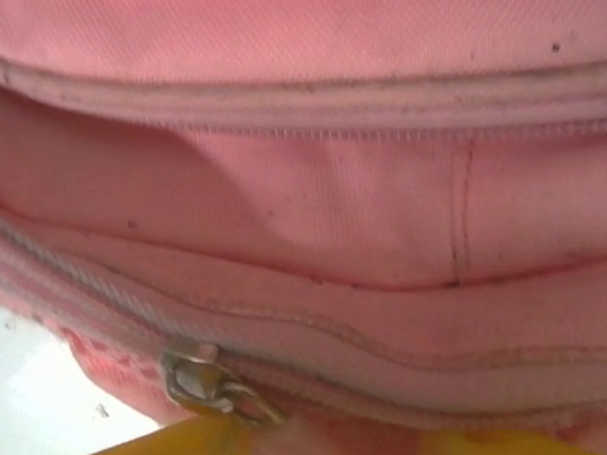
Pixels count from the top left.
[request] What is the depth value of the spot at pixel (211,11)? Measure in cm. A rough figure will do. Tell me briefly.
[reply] From the viewpoint of this photo, the spot at pixel (211,11) is 8 cm away.
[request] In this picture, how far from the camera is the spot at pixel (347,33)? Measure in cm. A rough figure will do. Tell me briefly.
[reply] The distance between the lens and the spot at pixel (347,33) is 8 cm.
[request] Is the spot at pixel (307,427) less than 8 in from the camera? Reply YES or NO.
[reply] YES.
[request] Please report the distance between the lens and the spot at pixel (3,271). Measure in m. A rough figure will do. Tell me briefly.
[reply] In this image, the depth of the spot at pixel (3,271) is roughly 0.09 m.
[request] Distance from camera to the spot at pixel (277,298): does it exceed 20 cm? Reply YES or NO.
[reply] NO.
